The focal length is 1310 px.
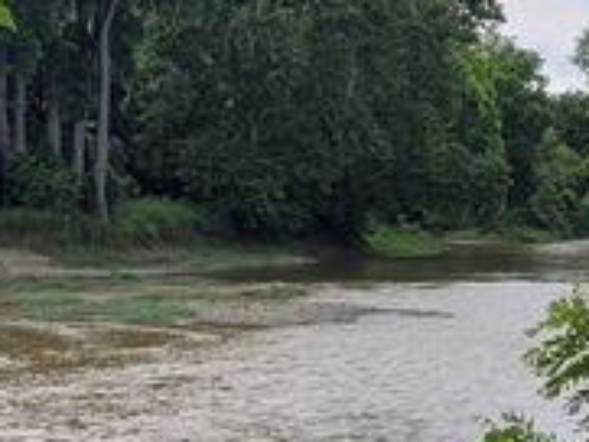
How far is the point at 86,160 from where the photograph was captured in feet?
140

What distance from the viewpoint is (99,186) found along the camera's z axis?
3931 cm

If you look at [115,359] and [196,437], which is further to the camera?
[115,359]

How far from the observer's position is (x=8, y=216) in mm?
35248

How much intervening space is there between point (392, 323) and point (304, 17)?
2565cm

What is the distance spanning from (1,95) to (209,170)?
833cm

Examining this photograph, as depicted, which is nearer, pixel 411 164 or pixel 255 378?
pixel 255 378

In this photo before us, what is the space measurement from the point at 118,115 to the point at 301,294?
74.5ft

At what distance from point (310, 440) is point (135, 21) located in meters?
33.0

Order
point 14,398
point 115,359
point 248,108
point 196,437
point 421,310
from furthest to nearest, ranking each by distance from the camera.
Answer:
point 248,108 → point 421,310 → point 115,359 → point 14,398 → point 196,437

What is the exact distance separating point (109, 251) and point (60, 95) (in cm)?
565

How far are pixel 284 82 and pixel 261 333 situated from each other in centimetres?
2756

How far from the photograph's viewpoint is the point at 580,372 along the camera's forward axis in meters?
3.44

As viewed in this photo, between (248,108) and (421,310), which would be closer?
(421,310)

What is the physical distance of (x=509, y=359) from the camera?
52.1 ft

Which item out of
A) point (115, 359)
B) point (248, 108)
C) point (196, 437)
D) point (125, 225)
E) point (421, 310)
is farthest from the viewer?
point (248, 108)

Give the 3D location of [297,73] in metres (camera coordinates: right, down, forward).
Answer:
(0.10, -5.02, 44.38)

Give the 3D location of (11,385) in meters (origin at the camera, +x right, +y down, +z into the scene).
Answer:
(-2.92, 1.69, 13.51)

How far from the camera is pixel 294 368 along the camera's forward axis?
15.0 m

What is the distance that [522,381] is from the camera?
13871 millimetres

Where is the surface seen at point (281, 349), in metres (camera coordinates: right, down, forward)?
(-0.17, 1.66, 17.00)

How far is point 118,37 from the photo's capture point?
1636 inches

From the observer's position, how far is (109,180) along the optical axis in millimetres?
41366
